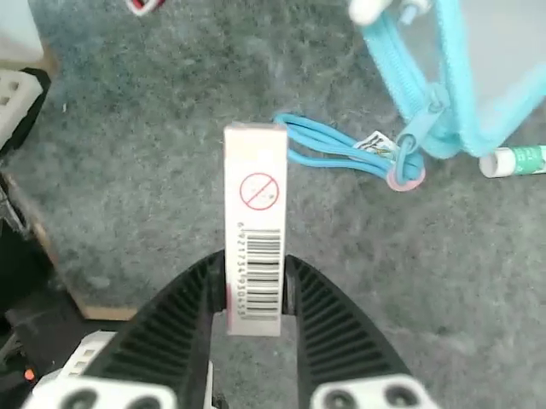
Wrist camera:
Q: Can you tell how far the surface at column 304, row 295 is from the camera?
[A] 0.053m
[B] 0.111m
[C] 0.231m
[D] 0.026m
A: B
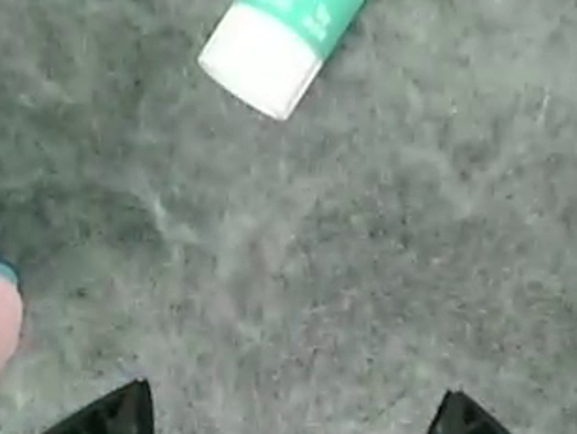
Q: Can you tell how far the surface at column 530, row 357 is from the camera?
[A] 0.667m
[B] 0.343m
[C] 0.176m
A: C
